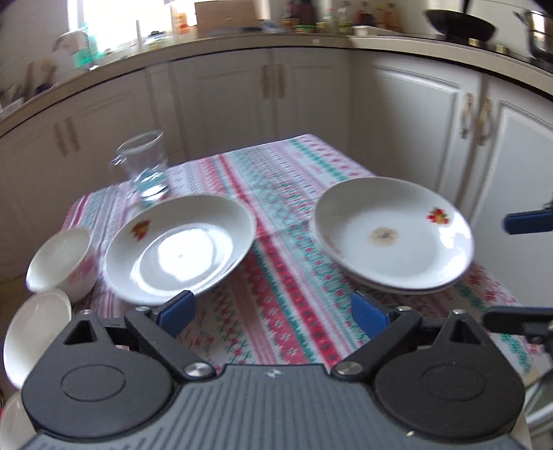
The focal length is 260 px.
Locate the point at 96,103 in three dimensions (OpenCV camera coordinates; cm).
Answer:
(-63.6, -46.4, 67.3)

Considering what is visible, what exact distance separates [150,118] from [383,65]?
2.937 ft

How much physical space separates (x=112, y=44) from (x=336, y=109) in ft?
4.067

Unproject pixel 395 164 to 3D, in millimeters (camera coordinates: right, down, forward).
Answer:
(485, -274, 922)

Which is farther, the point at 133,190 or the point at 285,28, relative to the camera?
the point at 285,28

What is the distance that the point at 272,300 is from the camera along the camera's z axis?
23.5 centimetres

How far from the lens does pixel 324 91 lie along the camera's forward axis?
0.975 m

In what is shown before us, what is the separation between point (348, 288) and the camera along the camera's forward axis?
0.778ft

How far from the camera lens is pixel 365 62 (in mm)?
838

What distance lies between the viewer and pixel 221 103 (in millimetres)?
874

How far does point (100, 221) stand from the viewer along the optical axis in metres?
0.368

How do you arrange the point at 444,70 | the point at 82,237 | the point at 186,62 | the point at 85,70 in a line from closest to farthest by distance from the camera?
the point at 82,237
the point at 444,70
the point at 186,62
the point at 85,70

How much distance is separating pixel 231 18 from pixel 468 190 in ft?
4.347

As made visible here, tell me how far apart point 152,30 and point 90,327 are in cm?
141.5

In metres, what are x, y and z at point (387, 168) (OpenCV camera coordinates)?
(0.475, -0.268, 0.973)

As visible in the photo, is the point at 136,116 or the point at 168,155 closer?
the point at 136,116

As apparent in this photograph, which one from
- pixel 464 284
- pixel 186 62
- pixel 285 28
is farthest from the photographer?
pixel 285 28

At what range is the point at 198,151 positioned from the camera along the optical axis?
953 mm

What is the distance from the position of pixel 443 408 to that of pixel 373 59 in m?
1.099

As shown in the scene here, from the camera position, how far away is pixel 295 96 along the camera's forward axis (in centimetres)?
95.3

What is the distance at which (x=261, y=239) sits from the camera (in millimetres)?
302

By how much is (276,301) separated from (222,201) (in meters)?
0.151

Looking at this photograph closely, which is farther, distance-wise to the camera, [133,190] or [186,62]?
[186,62]
